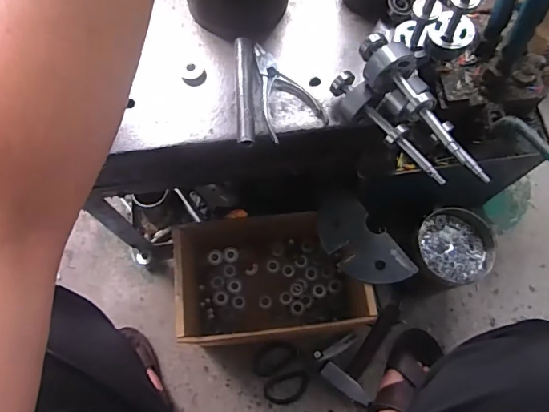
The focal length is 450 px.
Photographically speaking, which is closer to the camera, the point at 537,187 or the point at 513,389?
the point at 513,389

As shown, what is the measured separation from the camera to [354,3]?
568 mm

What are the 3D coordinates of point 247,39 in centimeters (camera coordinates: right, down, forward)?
(-3.3, -20.4, 54.7)

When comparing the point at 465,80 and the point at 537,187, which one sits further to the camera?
the point at 537,187

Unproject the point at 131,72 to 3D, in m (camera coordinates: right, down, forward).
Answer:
(-0.092, -0.086, 0.288)

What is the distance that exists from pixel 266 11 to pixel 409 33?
176mm

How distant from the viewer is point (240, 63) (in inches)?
21.06

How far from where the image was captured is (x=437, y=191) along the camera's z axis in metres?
0.805

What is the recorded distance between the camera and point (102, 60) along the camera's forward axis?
24.4 centimetres

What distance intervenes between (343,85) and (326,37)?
103 mm

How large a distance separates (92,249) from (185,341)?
1.226ft

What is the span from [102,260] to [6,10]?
782 mm

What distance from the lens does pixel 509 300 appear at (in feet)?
3.007

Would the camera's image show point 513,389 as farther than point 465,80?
No

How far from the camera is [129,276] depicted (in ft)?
3.006

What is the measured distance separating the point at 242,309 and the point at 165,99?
472 mm

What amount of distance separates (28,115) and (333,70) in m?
0.420

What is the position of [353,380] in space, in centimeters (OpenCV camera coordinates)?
(14.7, 32.5, 83.3)

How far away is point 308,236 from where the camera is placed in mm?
918

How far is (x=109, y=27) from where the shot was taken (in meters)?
0.244

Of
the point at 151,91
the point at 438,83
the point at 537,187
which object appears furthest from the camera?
the point at 537,187

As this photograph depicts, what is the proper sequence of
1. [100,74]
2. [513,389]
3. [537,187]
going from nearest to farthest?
[100,74] → [513,389] → [537,187]

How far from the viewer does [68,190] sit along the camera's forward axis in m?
0.239
